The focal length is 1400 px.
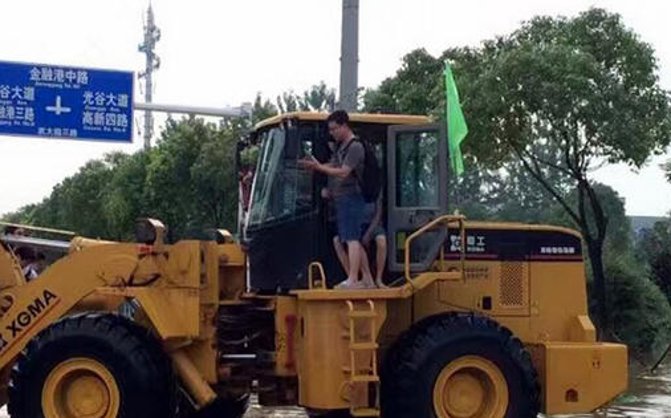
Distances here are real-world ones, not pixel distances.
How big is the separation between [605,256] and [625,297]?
205 centimetres

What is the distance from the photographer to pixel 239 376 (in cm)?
1261

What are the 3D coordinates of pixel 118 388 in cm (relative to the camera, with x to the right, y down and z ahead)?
(-182, 151, 1170)

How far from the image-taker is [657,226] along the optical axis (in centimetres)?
3824

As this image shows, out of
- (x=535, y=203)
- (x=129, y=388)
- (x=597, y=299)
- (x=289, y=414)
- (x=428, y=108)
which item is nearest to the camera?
(x=129, y=388)

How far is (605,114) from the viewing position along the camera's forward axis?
26.7 m

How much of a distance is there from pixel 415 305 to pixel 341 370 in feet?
3.68

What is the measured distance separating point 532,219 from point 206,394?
2504 inches

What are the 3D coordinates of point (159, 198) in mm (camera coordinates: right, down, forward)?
(-5670, -340, 45170)

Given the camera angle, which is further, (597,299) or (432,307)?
(597,299)

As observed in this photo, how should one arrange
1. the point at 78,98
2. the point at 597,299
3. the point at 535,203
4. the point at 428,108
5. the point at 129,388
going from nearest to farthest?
the point at 129,388
the point at 78,98
the point at 597,299
the point at 428,108
the point at 535,203

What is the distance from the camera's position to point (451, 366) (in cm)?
1225

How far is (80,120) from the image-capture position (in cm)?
2341

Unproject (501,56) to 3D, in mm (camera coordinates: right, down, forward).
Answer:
(3108, -2847, 26628)

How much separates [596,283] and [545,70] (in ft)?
17.0

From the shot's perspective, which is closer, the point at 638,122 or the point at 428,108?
the point at 638,122

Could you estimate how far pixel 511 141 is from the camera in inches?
1055

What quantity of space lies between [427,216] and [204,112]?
29.4ft

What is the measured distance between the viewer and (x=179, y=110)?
2136 centimetres

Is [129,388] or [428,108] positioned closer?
[129,388]

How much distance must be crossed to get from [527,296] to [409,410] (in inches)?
67.4

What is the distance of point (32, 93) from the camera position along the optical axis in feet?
75.7

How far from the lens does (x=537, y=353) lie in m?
12.9
